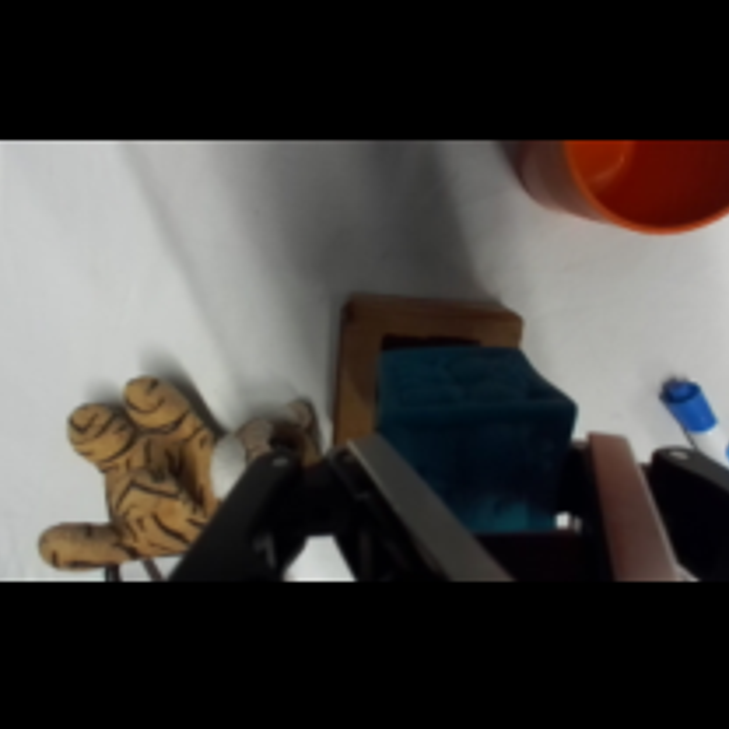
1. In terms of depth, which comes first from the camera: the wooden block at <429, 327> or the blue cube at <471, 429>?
The blue cube.
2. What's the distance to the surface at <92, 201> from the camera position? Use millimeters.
230 mm.
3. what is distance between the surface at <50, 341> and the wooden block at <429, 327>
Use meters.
0.220 m.
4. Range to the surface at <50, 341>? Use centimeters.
25.1 cm.
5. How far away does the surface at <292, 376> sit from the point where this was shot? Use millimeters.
252 mm.
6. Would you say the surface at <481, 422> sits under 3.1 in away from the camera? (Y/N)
N.
